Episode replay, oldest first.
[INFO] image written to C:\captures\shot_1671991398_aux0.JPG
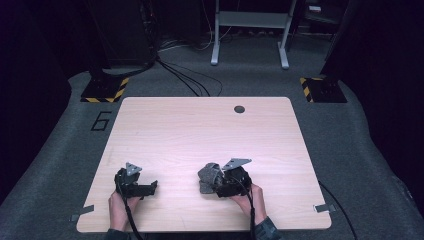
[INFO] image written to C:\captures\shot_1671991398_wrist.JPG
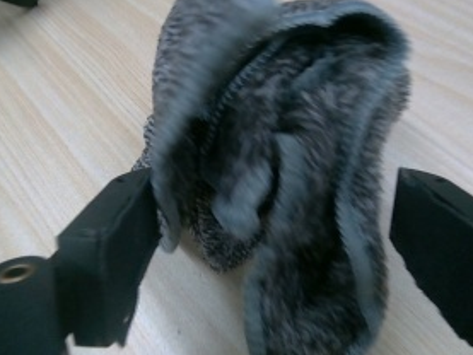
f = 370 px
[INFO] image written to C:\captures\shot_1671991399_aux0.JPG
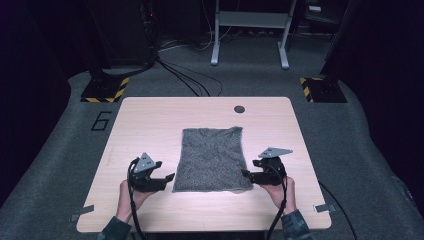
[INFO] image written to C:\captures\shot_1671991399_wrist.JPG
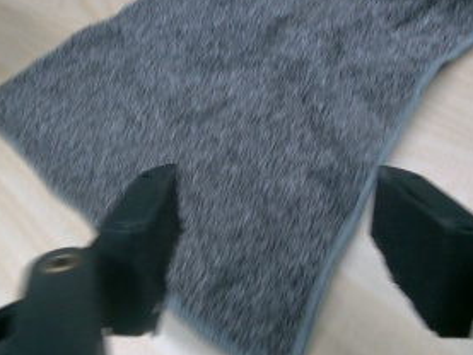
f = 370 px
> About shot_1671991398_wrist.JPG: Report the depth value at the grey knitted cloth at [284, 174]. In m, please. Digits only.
0.102
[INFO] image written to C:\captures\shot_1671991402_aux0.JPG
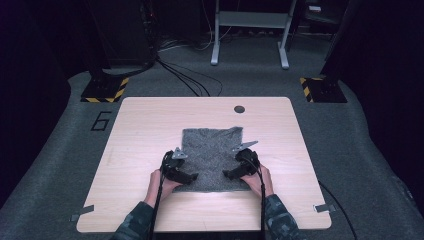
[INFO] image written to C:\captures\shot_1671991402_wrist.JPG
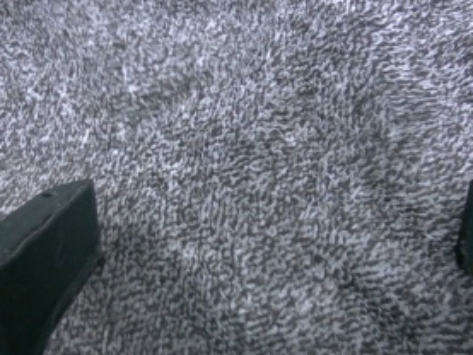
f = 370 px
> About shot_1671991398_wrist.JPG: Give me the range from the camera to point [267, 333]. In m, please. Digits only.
0.096
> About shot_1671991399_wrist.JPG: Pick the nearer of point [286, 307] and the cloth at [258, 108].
point [286, 307]
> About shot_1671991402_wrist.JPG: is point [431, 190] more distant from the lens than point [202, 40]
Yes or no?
No.
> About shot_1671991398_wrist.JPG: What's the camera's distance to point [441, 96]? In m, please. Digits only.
0.166
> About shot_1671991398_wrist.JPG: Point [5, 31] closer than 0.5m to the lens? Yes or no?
Yes.
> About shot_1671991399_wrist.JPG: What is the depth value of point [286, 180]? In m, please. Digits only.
0.204
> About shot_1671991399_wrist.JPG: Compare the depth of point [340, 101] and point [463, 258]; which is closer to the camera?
point [463, 258]
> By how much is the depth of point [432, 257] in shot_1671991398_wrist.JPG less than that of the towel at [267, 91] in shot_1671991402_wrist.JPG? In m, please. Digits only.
0.021
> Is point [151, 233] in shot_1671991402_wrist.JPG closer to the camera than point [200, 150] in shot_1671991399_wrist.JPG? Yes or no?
Yes.
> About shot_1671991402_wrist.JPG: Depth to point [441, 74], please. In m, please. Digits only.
0.098
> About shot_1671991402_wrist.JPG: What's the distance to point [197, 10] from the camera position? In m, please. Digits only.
0.120
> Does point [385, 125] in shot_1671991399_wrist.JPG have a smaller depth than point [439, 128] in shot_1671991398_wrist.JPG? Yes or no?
No.
